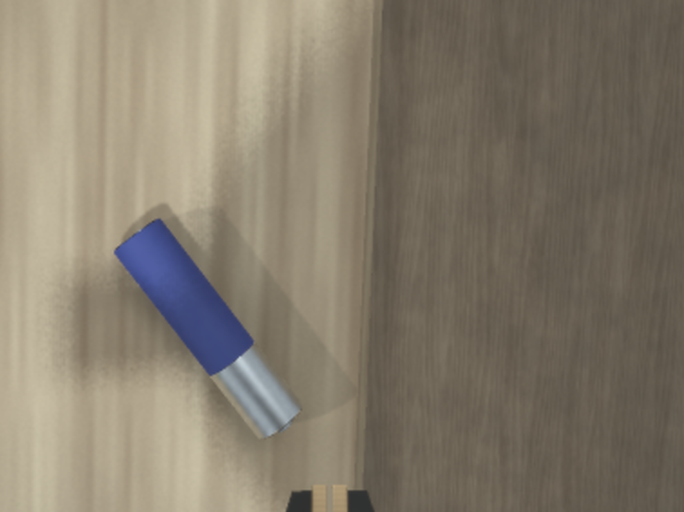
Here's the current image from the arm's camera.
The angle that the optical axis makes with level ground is 83 degrees.
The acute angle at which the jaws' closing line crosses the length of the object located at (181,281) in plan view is 54 degrees.
